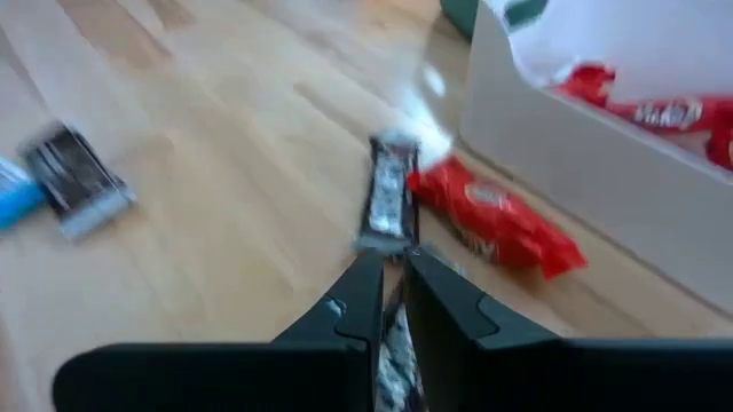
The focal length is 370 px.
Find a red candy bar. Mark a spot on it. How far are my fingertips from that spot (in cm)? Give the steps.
Where the fingertips would meet: pixel (400, 266), depth: about 10.9 cm
Red candy bar: pixel (505, 230), depth: about 15.8 cm
Forward = object depth - fingertip depth = 15.8 - 10.9 = 4.9 cm
Right of the fingertips: about 5.0 cm
Down from the fingertips: about -0.7 cm
Distance = sqrt(forward^2 + right^2 + down^2) = sqrt(4.9^2 + 5.0^2 + (-0.7)^2) = 7.0 cm
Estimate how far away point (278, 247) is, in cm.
16.9
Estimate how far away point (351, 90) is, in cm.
26.2
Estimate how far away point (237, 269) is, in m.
0.160
